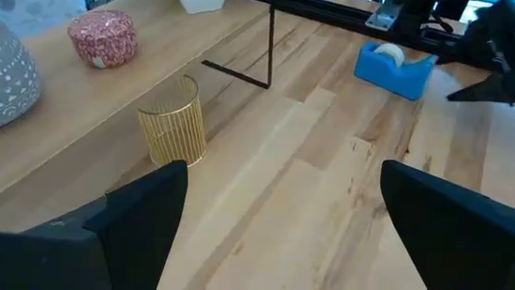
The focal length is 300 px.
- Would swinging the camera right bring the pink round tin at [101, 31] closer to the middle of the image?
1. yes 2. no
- 2.
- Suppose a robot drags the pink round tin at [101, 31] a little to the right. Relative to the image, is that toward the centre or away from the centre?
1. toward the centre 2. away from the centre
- 1.
